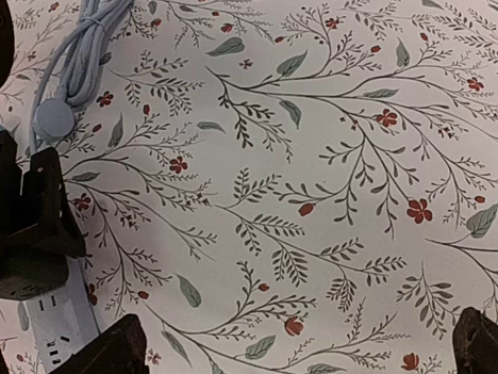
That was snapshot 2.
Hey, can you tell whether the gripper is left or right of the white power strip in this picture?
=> right
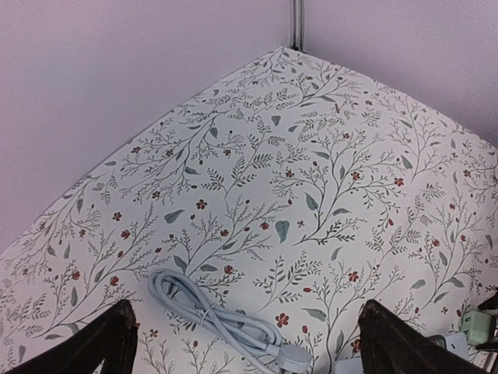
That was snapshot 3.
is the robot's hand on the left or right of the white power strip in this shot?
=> left
